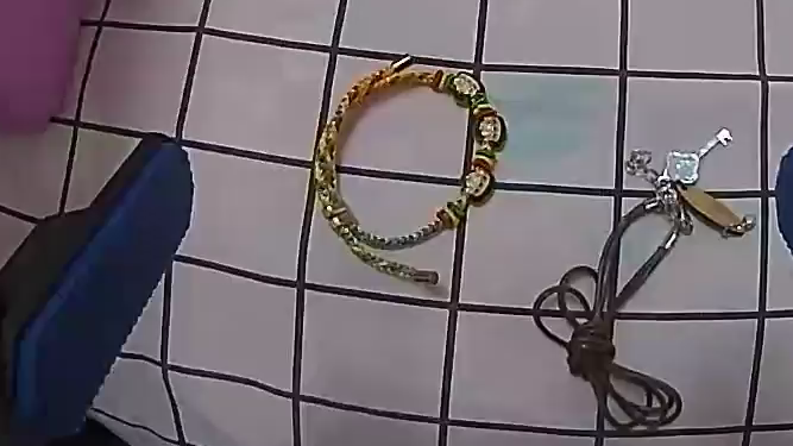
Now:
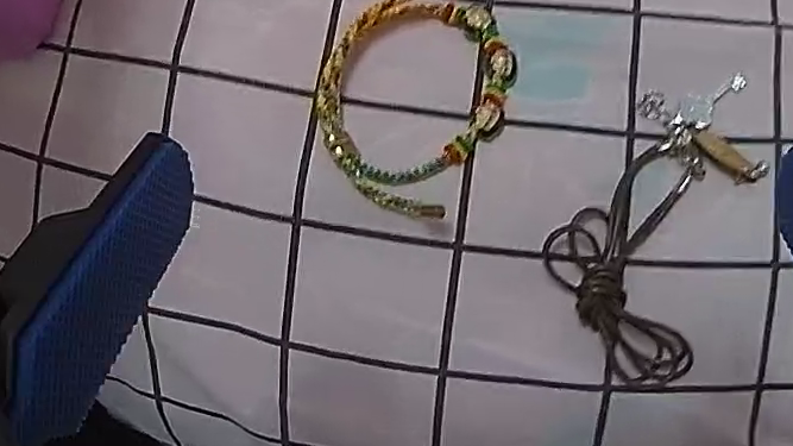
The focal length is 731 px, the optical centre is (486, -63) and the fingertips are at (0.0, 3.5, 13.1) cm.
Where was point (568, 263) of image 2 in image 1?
[558, 319]
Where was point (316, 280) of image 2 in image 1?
[322, 339]
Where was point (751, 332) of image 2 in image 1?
[738, 379]
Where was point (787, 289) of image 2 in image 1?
[773, 336]
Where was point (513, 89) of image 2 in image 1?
[502, 154]
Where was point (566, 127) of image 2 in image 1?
[555, 189]
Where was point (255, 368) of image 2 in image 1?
[270, 418]
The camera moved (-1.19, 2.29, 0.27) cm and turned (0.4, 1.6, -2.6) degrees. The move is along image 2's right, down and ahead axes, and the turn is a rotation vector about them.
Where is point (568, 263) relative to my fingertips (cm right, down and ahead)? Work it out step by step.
Same point in image 1: (558, 319)
Lens distortion: too large to triangulate
Depth ≈ 19.3 cm
Right of the camera ≈ 2.3 cm
Down from the camera ≈ 9.3 cm
Offset = (right, down, depth) − fingertips = (2.3, 9.3, 19.3) − (0.0, 3.5, 13.1) = (2.3, 5.8, 6.2) cm
Would the fingertips close on that exact spot? no
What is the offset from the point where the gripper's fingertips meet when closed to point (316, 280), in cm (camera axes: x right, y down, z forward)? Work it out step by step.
Same point in image 1: (322, 339)
Lens distortion: too large to triangulate
Depth ≈ 19.0 cm
Right of the camera ≈ -4.9 cm
Down from the camera ≈ 9.9 cm
Offset = (right, down, depth) − fingertips = (-4.9, 9.9, 19.0) − (0.0, 3.5, 13.1) = (-4.9, 6.4, 5.9) cm
Would the fingertips close on that exact spot? no
